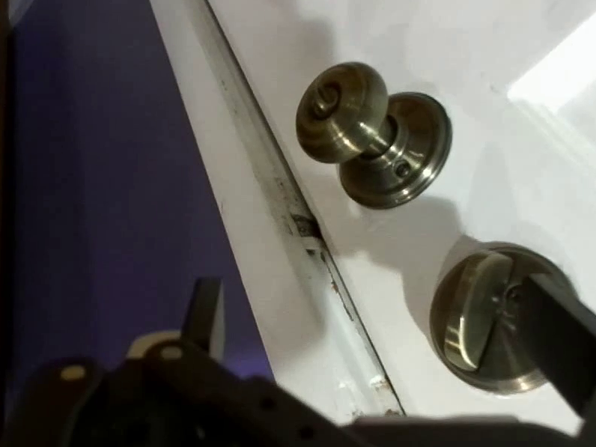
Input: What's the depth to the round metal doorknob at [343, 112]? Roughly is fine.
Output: 26 centimeters
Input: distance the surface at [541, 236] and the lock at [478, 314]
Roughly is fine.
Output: 4 centimeters
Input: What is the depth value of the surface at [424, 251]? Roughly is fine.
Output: 27 centimeters
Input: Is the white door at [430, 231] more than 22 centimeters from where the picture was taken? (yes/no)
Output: Yes
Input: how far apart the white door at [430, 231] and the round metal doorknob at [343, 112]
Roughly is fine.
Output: 7 centimeters
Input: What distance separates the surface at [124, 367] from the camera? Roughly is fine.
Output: 12 centimeters
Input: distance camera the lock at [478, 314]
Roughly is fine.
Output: 23 centimeters
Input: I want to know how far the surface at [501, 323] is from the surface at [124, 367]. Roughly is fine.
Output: 16 centimeters
